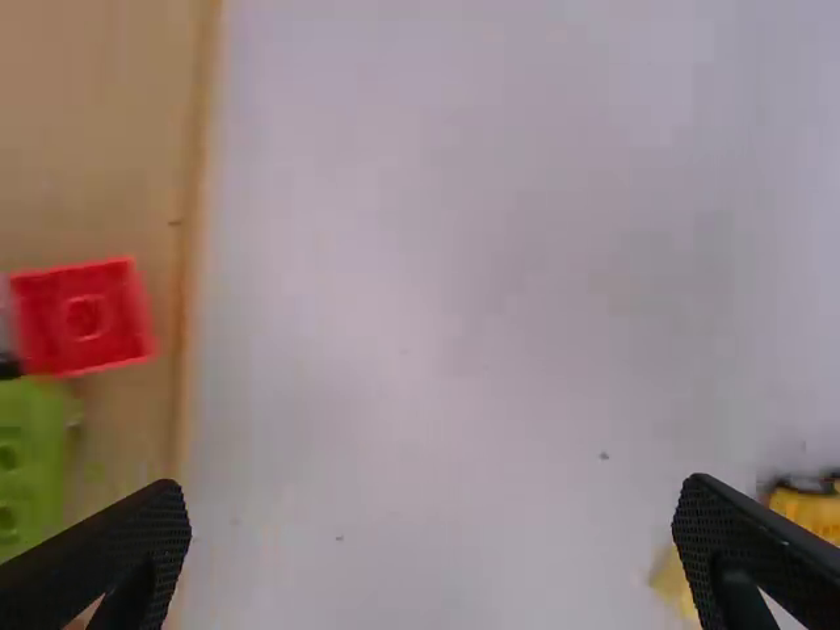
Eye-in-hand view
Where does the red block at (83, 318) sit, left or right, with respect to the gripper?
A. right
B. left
B.
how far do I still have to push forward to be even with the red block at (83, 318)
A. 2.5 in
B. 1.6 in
A.
